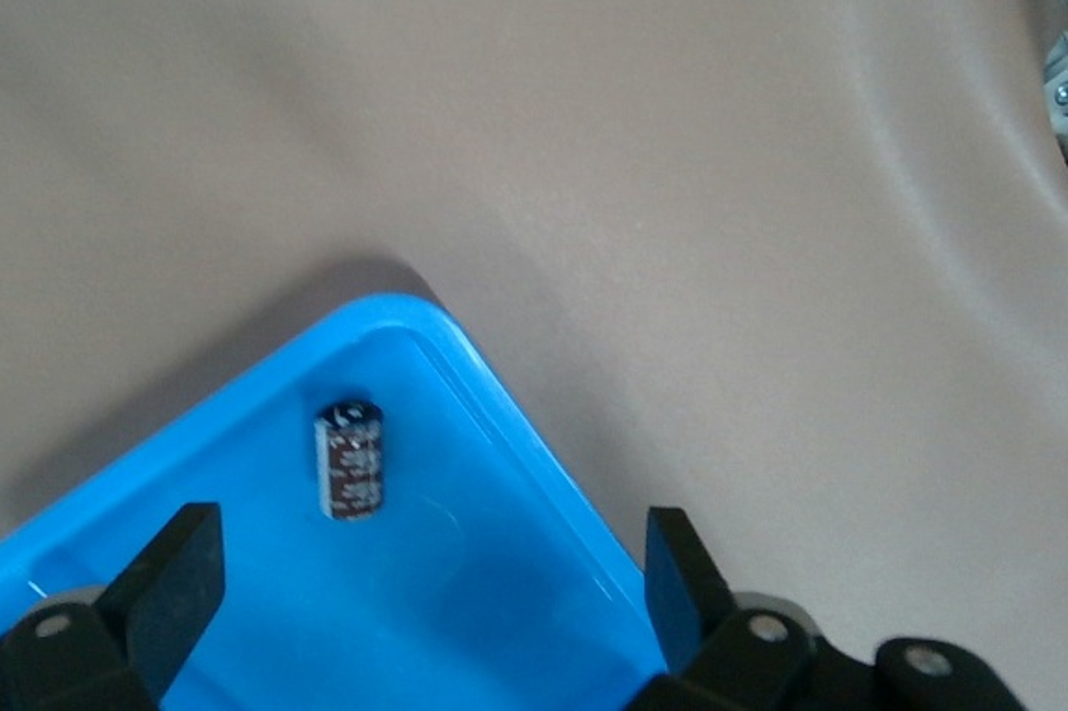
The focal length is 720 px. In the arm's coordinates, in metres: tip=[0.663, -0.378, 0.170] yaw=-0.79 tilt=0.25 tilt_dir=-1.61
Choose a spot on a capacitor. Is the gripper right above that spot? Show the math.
Capacitor: pixel (351, 465)
Spot straight below the gripper: (394, 333)
Gap right in the picture ≈ -0.022 m
Gap up in the picture ≈ -0.060 m
Picture right, in the arm's axes = (cos(yaw), sin(yaw)) = (cos(-0.79), sin(-0.79)) = (0.704, -0.710)
Picture up, in the arm's axes = (-sin(yaw), cos(yaw)) = (0.710, 0.704)
Move = gap right * picture right + gap up * picture up = -0.022 * (0.704, -0.710) + (-0.060) * (0.710, 0.704) = (-0.058, -0.027) m
New position = tip + move = (0.663, -0.378) + (-0.058, -0.027) = (0.605, -0.405) m
Length of the move = sqrt((-0.058)^2 + (-0.027)^2) = 0.064 m
Lined up (within 0.02 m)? 0.064 >= 0.02, so no
